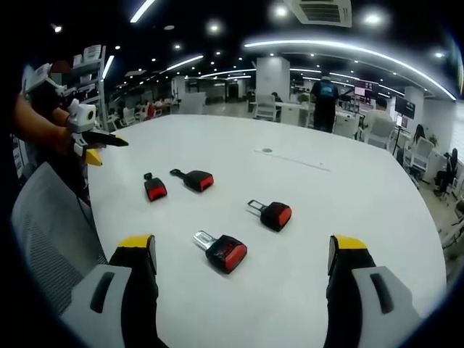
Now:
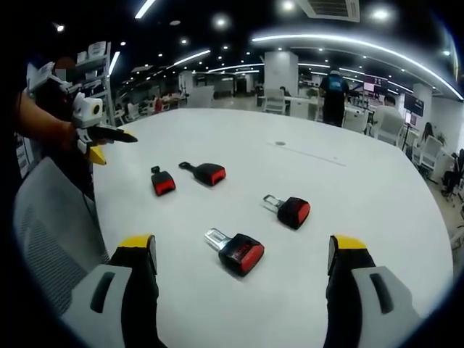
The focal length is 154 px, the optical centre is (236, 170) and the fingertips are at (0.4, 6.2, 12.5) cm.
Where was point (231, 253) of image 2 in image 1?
[216, 252]
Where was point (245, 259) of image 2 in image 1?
[229, 257]
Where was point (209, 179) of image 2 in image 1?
[198, 185]
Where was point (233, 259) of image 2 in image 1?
[218, 257]
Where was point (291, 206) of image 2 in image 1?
[273, 210]
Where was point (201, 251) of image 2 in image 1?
[191, 251]
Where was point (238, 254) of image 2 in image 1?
[222, 253]
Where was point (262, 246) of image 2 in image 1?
[245, 246]
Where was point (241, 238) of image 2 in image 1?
[225, 239]
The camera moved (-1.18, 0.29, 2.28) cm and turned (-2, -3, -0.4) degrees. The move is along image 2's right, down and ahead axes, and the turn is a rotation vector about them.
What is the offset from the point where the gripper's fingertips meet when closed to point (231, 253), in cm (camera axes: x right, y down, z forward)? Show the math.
Match in image 1: (216, 252)
Lens distortion: too large to triangulate
Depth ~ 17.8 cm
Right of the camera ~ -0.7 cm
Down from the camera ~ 10.6 cm
Offset = (right, down, depth) - fingertips = (-0.7, 10.6, 17.8) - (0.4, 6.2, 12.5) = (-1.1, 4.4, 5.3) cm
Is that point where the fingertips would close? no
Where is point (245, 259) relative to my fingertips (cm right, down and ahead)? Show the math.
Match in image 1: (229, 257)
Lens distortion: too large to triangulate
Depth ~ 17.0 cm
Right of the camera ~ 1.1 cm
Down from the camera ~ 11.1 cm
Offset = (right, down, depth) - fingertips = (1.1, 11.1, 17.0) - (0.4, 6.2, 12.5) = (0.7, 4.9, 4.5) cm
Is that point where the fingertips would close? no
